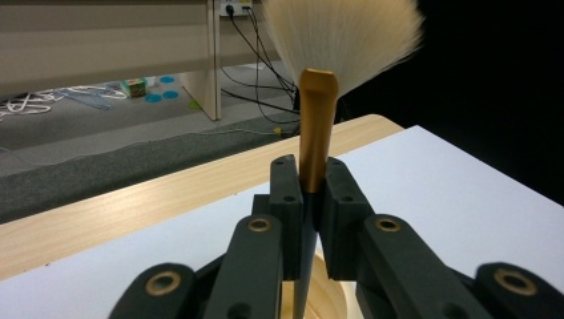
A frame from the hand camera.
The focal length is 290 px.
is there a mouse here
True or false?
false
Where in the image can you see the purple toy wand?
no purple toy wand in view
What depth would a depth sensor at the camera report for pixel (169, 104)? A rough figure will do.
1.91 metres
Give the pixel coordinates of the brush.
(317, 125)
